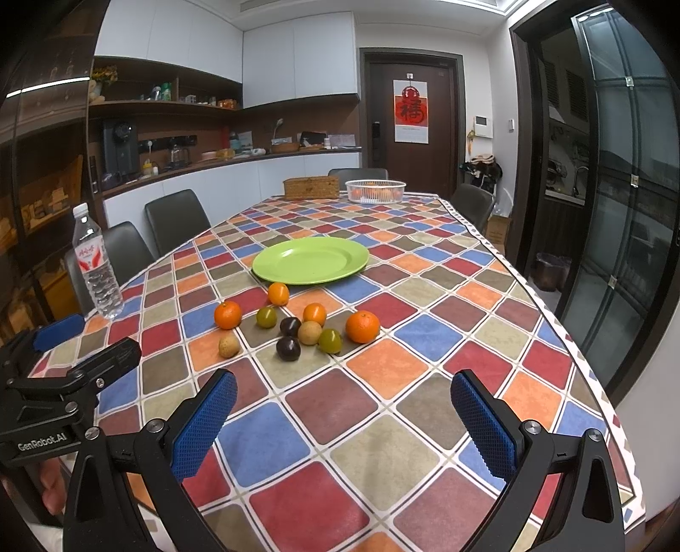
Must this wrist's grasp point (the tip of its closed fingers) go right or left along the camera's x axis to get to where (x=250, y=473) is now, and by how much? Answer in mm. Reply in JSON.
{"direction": "left", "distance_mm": 77}

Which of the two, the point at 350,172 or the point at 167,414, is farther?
the point at 350,172

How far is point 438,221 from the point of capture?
781 mm

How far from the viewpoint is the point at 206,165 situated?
1.366 meters

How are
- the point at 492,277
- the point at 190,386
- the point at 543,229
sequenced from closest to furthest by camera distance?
the point at 190,386 < the point at 492,277 < the point at 543,229

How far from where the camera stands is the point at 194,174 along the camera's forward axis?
1.279 m

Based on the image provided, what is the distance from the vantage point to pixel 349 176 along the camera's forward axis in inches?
56.66

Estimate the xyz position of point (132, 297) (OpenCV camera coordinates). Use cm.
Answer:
(-44.8, 1.0, 42.2)

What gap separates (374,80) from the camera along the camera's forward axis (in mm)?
1929

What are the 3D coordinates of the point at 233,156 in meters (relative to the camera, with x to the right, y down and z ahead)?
(-1.041, -1.280, 2.078)

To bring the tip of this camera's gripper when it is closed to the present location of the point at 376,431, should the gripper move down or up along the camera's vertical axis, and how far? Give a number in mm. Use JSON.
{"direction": "down", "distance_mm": 83}

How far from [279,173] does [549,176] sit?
2444 millimetres

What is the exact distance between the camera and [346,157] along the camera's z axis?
77.84 inches

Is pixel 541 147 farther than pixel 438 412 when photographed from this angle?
Yes

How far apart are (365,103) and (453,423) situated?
2.531m

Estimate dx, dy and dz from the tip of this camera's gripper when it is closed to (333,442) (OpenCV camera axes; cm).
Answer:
(-1.0, 8.9, 6.6)

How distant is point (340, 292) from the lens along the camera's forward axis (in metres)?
0.410

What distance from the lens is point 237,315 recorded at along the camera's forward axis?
0.330 meters

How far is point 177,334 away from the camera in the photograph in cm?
32.1

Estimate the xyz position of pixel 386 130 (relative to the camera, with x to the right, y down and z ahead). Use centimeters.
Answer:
(41.6, -158.3, 218.8)

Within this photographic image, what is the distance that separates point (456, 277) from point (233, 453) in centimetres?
42.9

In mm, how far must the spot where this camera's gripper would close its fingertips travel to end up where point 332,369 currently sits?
148

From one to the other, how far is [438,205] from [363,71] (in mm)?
1763

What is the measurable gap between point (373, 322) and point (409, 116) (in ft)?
8.420

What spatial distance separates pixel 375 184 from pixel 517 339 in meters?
1.034

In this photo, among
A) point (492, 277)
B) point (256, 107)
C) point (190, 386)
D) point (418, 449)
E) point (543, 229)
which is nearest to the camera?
point (418, 449)

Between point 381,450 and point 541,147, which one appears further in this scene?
point 541,147
